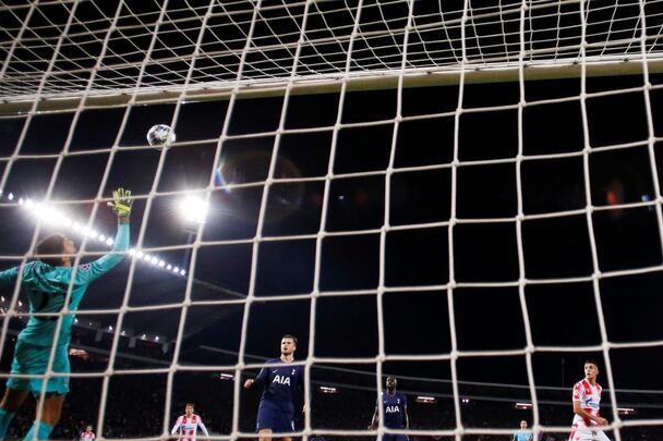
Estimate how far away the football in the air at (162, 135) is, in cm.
537.9
